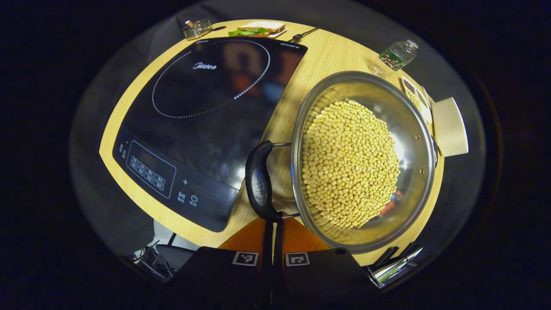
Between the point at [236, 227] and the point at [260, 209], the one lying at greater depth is the point at [236, 227].
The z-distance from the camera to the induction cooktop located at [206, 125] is 5.5 in.
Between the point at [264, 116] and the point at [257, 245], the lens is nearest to the point at [257, 245].
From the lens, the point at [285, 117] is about 6.5 in away.
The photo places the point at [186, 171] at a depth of 5.4 in.
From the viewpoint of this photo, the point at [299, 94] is 6.5 in away.
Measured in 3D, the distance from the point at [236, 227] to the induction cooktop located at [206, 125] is 6.2 in.
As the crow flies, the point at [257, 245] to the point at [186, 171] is 4.7 in.
